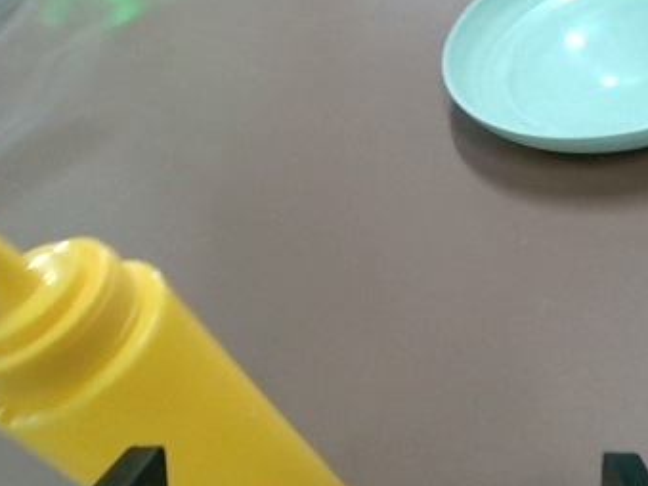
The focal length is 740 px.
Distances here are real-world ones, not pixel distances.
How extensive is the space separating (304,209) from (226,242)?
0.158ft

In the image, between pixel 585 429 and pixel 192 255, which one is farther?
pixel 192 255

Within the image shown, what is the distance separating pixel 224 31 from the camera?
2.081ft

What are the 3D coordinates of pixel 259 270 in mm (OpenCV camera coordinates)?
(-32, 14, 398)

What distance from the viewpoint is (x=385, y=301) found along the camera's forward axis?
34.1 centimetres

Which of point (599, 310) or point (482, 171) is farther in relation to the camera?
point (482, 171)

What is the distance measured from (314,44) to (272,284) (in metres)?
0.234

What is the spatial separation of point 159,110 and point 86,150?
0.202ft

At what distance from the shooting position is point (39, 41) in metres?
0.822

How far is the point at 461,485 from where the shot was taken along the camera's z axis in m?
0.264

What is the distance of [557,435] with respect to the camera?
0.848ft

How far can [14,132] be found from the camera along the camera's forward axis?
0.668 meters

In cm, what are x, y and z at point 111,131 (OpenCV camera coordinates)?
(-15.9, -8.6, 59.0)

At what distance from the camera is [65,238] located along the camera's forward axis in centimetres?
50.9

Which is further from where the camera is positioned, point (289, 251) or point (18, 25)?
point (18, 25)

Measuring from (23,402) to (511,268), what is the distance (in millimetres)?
209

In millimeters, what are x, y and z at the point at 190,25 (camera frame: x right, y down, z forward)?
(-117, -194, 673)

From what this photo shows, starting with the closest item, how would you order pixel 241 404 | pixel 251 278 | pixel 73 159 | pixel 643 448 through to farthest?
1. pixel 241 404
2. pixel 643 448
3. pixel 251 278
4. pixel 73 159

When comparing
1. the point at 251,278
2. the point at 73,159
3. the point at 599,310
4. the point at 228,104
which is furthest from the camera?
the point at 73,159

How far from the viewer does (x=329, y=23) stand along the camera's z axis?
56.0cm

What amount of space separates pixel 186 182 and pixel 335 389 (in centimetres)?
21.8

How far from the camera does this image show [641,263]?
288 millimetres

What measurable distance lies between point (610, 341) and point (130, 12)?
0.639 m
